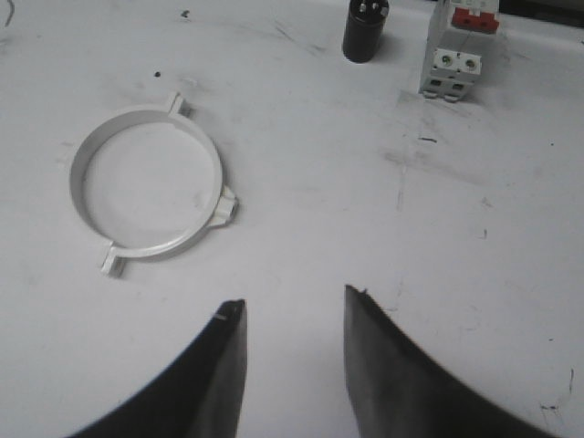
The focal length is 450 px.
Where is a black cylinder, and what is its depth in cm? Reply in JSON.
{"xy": [370, 27], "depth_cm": 34.9}
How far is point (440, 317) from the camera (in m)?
0.331
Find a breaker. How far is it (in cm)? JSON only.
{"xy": [463, 25], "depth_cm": 31.8}
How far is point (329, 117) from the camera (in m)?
0.377
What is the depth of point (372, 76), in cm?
38.7
